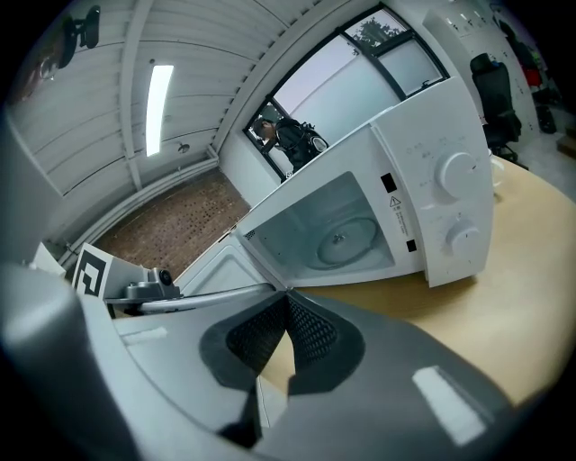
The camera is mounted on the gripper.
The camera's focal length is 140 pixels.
nearer to lens (the small warning label at x=395, y=211 / the spot at x=247, y=114):
the small warning label at x=395, y=211
the spot at x=174, y=176 → the spot at x=202, y=122 length:
112 cm
less depth (the plate at x=347, y=241 vs the spot at x=373, y=293):
the spot at x=373, y=293
more distant of the spot at x=174, y=176 / the spot at x=202, y=122:
the spot at x=174, y=176
lens-to-spot at x=225, y=205 distance:
275 cm
the small warning label at x=395, y=211 distance from the spot at x=225, y=205:
303 cm
the spot at x=324, y=170 ↔ the plate at x=347, y=241 distance:
25 cm
the spot at x=324, y=170 distance to camera:
15 cm
